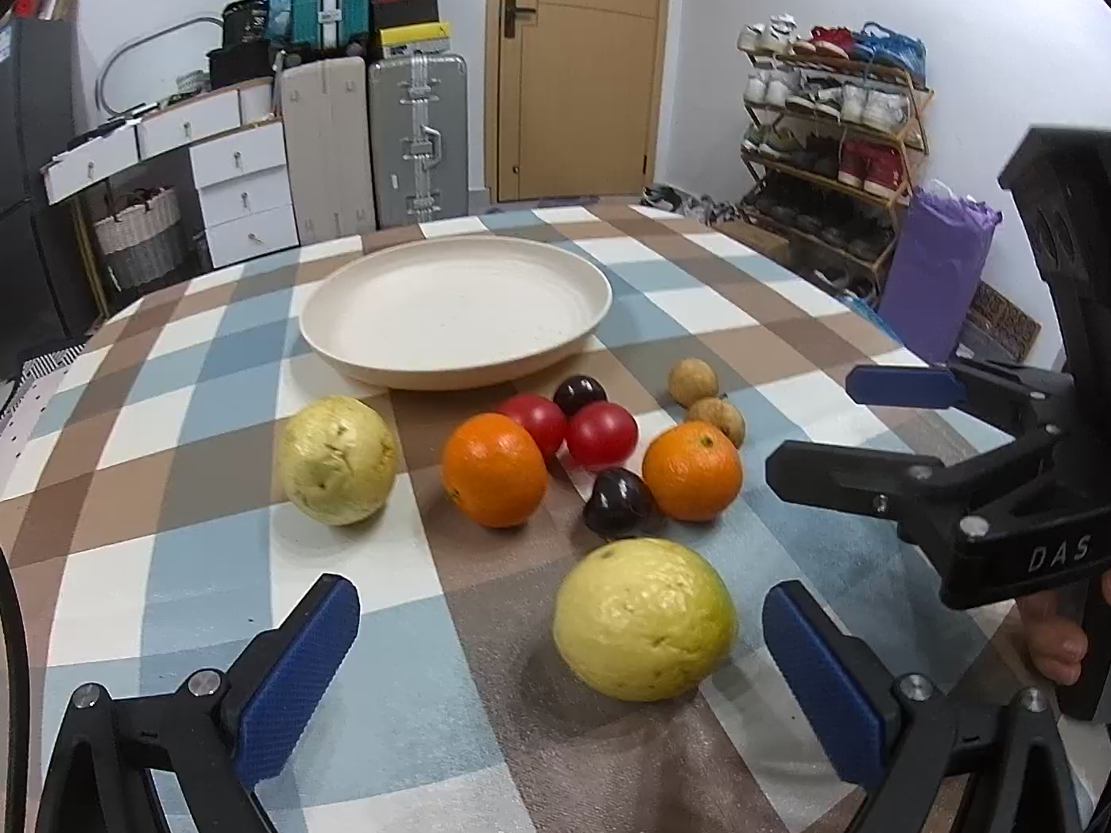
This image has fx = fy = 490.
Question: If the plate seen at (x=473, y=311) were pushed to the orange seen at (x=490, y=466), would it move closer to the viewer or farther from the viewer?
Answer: Closer.

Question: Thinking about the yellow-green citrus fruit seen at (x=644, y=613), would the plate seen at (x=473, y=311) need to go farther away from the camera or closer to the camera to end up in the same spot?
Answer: Closer.

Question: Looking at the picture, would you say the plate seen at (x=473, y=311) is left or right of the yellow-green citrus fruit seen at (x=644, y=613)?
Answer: Left.

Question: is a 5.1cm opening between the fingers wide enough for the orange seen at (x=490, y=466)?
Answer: Yes.

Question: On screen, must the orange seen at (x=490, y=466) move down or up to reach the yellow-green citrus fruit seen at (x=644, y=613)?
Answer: Down.

